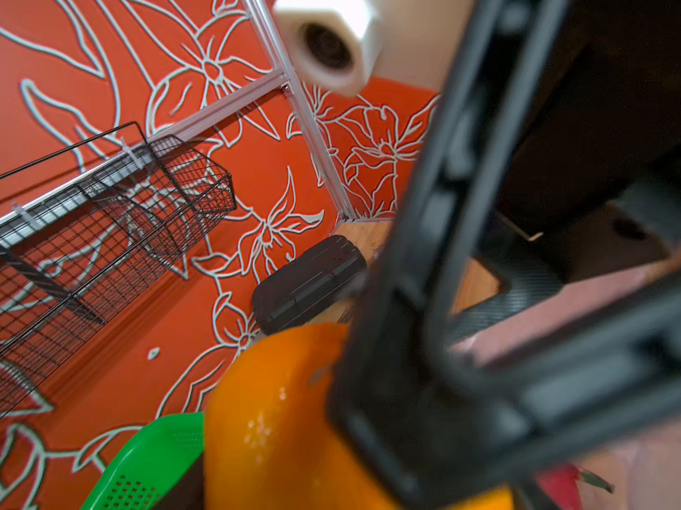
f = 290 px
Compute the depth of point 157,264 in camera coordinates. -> Approximately 51.3 centimetres.
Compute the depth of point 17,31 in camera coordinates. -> Approximately 37.6 centimetres.
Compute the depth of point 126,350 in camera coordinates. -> Approximately 49.0 centimetres.
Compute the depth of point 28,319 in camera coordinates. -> Approximately 40.1 centimetres.
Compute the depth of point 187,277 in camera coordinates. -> Approximately 56.0 centimetres.
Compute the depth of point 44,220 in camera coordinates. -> Approximately 38.2 centimetres.
